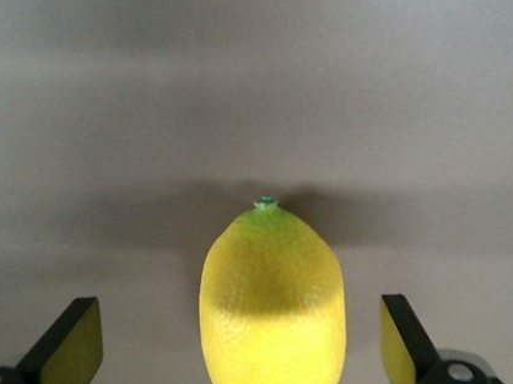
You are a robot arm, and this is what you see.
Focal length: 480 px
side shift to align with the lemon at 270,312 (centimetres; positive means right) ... 1.0
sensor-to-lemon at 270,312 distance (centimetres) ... 16.9
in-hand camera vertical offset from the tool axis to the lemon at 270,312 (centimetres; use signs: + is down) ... 0.6
